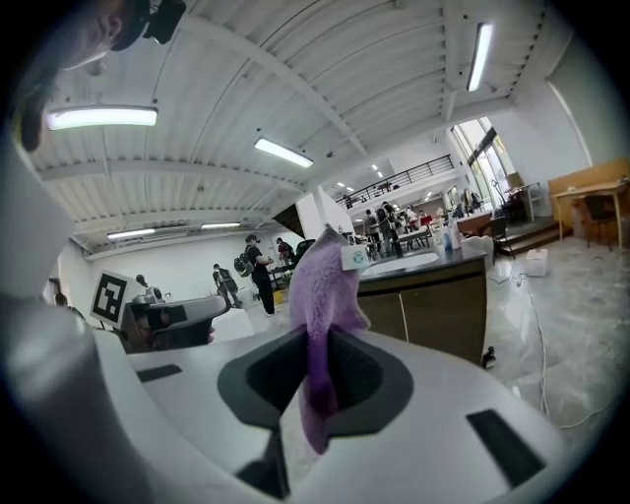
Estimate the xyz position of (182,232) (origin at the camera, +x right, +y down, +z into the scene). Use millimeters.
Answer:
(-3946, -553, 3428)

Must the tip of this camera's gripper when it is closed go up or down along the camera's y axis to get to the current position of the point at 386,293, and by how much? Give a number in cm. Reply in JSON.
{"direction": "down", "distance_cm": 15.2}

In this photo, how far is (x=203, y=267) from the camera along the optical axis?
4.036 meters

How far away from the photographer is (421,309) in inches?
22.88

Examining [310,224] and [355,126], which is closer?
[355,126]

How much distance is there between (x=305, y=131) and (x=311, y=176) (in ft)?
5.337

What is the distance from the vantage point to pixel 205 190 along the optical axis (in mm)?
2619

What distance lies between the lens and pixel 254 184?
3.203 m

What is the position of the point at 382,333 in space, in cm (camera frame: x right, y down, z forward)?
(34.7, 43.9, 70.3)

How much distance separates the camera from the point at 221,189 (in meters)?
2.856

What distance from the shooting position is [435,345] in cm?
55.2

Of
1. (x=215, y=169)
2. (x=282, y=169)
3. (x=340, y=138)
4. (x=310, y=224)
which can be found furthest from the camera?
(x=310, y=224)

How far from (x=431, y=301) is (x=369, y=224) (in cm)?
472.3

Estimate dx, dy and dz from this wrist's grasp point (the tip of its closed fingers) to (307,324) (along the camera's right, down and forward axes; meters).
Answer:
(0.000, -0.002, -0.009)

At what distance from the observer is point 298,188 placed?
152.91 inches

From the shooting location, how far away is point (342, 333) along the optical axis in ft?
0.282

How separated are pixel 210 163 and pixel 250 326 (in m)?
2.663

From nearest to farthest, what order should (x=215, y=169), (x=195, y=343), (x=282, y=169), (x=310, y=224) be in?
(x=195, y=343)
(x=215, y=169)
(x=282, y=169)
(x=310, y=224)

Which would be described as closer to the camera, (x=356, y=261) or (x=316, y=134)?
(x=356, y=261)

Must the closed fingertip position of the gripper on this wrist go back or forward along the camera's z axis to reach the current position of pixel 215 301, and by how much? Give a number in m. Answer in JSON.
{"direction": "forward", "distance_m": 0.059}

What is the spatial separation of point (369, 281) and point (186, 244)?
17.486 feet

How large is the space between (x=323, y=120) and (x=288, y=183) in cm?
189.8

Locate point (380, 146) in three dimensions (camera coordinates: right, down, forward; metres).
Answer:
(1.383, -2.338, 2.735)

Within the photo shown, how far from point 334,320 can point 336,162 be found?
156.12 inches

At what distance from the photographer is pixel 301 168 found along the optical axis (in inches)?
126.71

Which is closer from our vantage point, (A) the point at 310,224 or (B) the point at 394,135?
(B) the point at 394,135

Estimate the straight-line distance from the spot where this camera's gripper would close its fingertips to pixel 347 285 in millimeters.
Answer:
40
